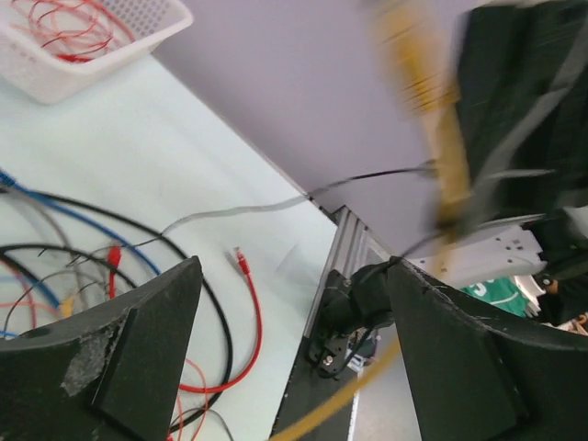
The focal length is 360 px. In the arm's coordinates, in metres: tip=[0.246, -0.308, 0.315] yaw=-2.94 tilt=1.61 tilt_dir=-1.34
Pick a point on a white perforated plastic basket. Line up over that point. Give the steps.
White perforated plastic basket: at (50, 78)
Going straight down, the gripper lands at: (87, 418)
Gap right in the picture ≈ -0.181 m
Gap up in the picture ≈ 0.322 m
Picture right, in the arm's axes = (cos(yaw), sin(yaw)) = (cos(-2.94), sin(-2.94)) = (-0.980, -0.200)
Picture up, in the arm's axes = (-sin(yaw), cos(yaw)) = (0.200, -0.980)
Move = gap right × picture right + gap up × picture up = -0.181 × (-0.980, -0.200) + 0.322 × (0.200, -0.980) = (0.242, -0.279) m
Goal = tip + move = (0.246, -0.308) + (0.242, -0.279) = (0.488, -0.587) m
Distance to move = √(0.242² + (-0.279)²) = 0.369 m
Lined up before the move (within 0.02 m)? 0.369 ≥ 0.02, so no
